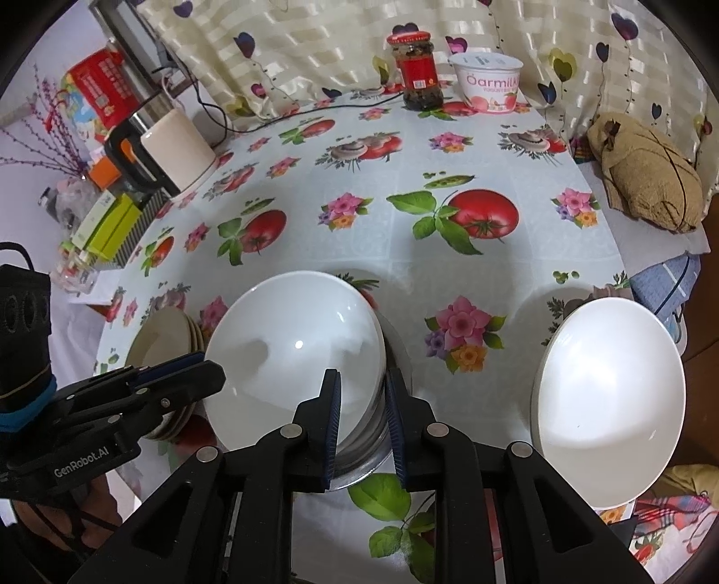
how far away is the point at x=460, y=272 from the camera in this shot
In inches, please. 8.2 inches
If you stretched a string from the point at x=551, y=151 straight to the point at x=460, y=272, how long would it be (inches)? 8.9 inches
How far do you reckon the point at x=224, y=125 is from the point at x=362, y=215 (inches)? 22.3 inches
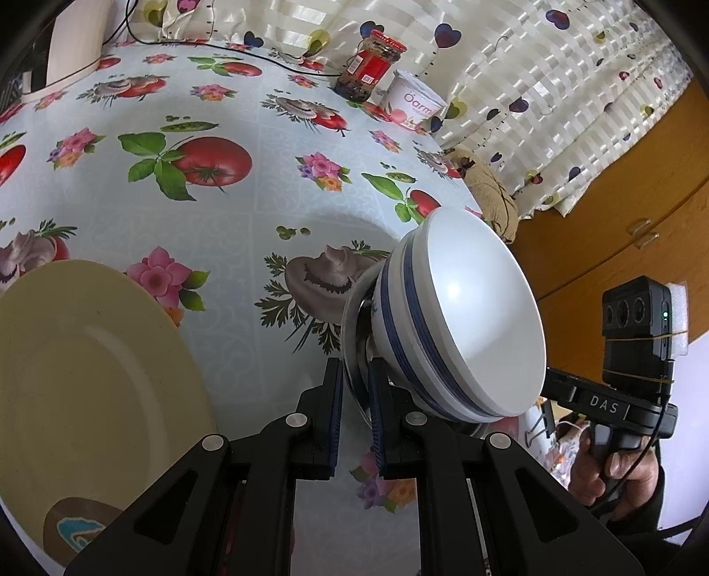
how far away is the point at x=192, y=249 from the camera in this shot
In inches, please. 5.6 inches
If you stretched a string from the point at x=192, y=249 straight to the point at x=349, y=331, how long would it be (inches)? 4.2 inches
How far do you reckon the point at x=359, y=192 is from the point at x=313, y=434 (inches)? 8.9 inches
